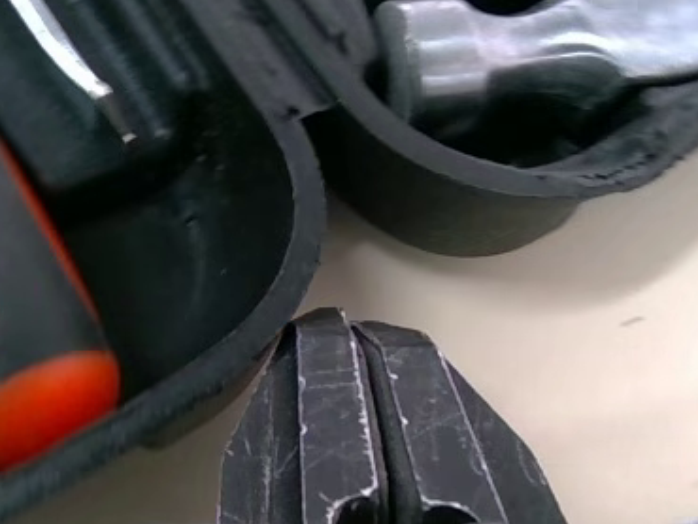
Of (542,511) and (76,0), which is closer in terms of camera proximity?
(542,511)

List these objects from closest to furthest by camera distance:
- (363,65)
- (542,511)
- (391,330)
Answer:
(542,511) < (391,330) < (363,65)

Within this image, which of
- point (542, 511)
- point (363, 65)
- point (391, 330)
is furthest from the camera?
point (363, 65)

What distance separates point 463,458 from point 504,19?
8.3cm

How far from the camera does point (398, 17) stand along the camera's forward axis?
0.386 ft

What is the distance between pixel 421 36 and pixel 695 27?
1.95 inches

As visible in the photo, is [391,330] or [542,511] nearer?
[542,511]

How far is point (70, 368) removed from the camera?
81 millimetres

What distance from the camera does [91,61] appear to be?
11.4 centimetres

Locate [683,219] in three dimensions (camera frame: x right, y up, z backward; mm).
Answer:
(61, 8, -141)

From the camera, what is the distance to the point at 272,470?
0.07m

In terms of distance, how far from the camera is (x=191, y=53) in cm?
11.1

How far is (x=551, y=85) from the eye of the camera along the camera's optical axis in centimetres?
12.5

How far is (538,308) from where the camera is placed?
12.7 cm

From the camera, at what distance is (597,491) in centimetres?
11.2

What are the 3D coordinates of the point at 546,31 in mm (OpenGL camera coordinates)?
(32, 37, -126)

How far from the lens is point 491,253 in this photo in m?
0.13

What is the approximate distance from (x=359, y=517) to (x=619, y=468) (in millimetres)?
66

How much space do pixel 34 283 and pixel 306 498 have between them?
0.144 feet

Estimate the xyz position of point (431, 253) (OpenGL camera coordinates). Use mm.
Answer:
(14, 1, -129)

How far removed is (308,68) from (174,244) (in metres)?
0.03

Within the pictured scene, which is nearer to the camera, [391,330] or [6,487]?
[6,487]
